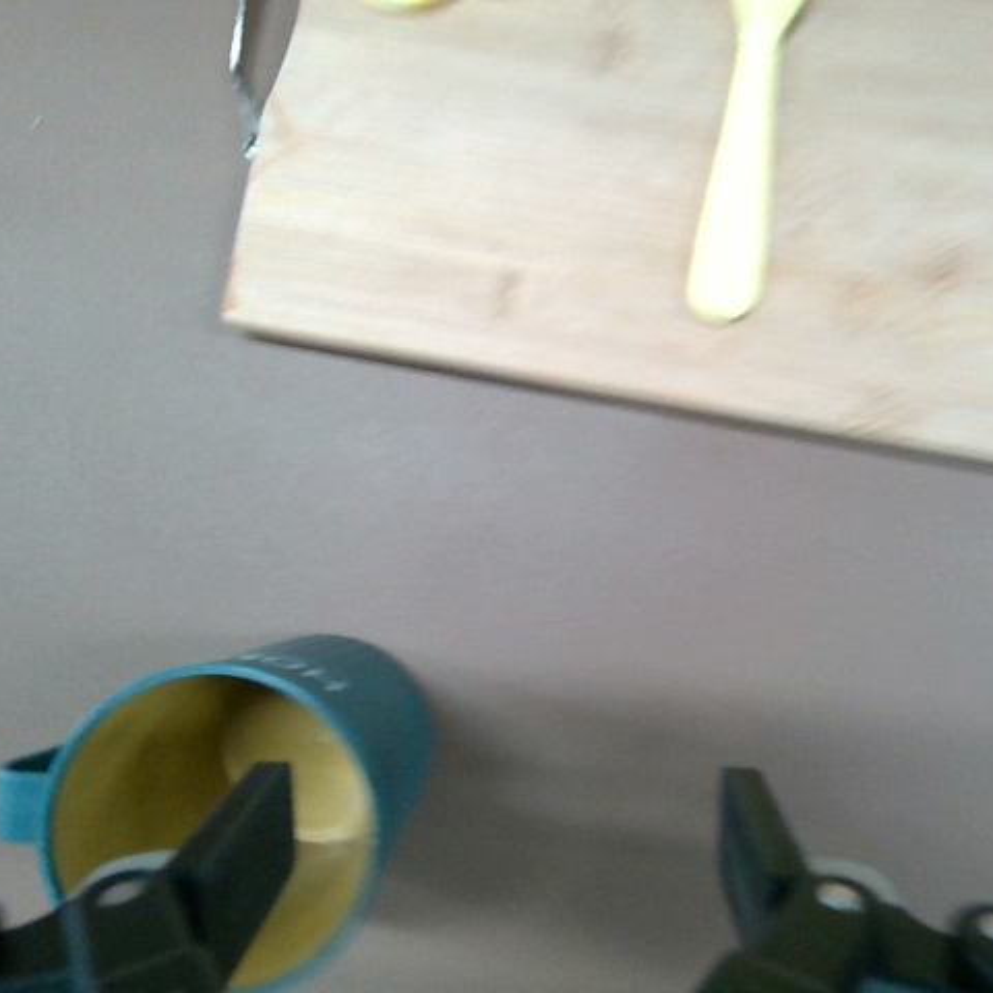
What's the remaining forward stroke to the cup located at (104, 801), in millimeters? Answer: 56 millimeters
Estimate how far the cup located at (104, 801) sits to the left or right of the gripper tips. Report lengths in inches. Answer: left by 4.7 inches
